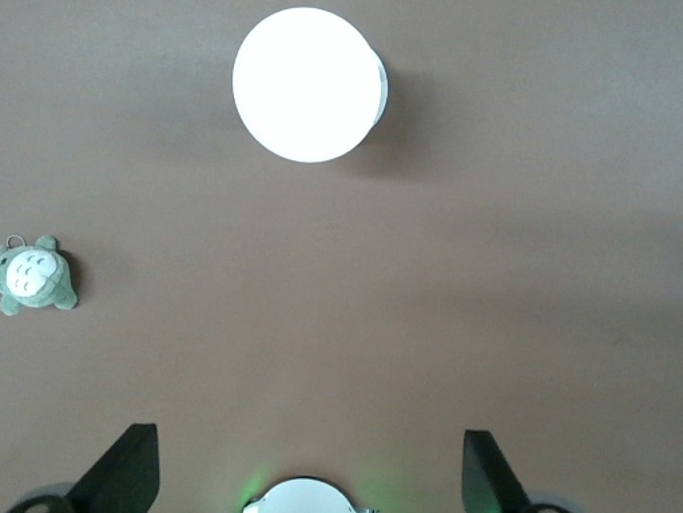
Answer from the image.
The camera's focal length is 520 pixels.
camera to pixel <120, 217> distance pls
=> From where the picture was taken, pixel <120, 217> is about 67.0 cm away.
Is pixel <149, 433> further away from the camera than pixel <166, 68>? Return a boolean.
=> false
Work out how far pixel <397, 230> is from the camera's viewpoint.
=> In camera coordinates, pixel <397, 230> has a depth of 65.4 cm.
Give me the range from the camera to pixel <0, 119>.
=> Looking through the camera, pixel <0, 119> is about 64.7 cm away.
